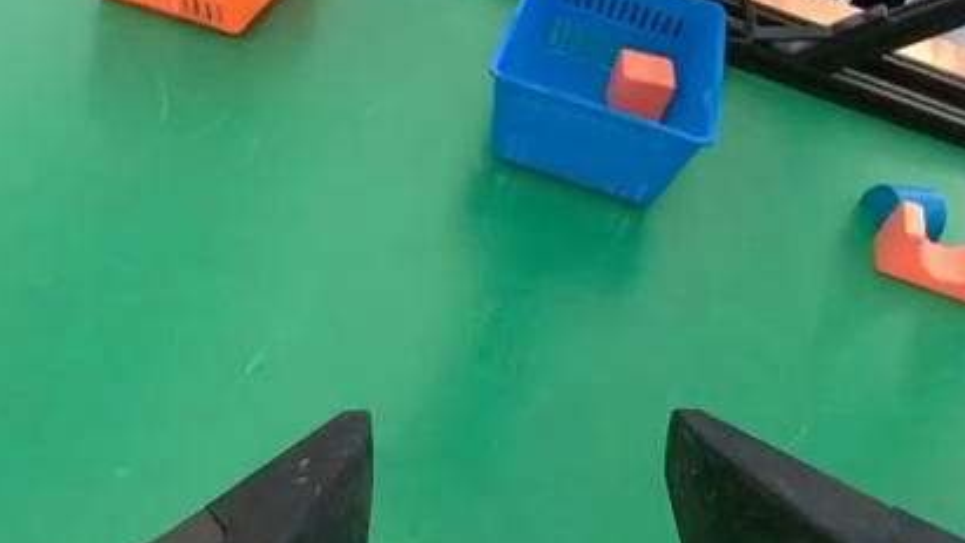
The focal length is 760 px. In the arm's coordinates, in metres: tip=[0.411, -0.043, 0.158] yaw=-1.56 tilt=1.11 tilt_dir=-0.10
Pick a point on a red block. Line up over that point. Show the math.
Red block: at (642, 81)
Going straight down, the gripper lands: below the picture
Error right in the picture ≈ 0.123 m
Error up in the picture ≈ 0.331 m
Picture right, in the arm's axes = (cos(yaw), sin(yaw)) = (cos(-1.56), sin(-1.56)) = (0.011, -1.000)
Picture up, in the arm's axes = (-sin(yaw), cos(yaw)) = (1.000, 0.011)
Move = error right * picture right + error up * picture up = 0.123 * (0.011, -1.000) + 0.331 * (1.000, 0.011) = (0.332, -0.119) m
Target = tip + move = (0.411, -0.043) + (0.332, -0.119) = (0.743, -0.162) m
Length of the move = sqrt(0.332^2 + (-0.119)^2) = 0.353 m
Already lined up (within 0.02 m)? 0.353 >= 0.02, so no
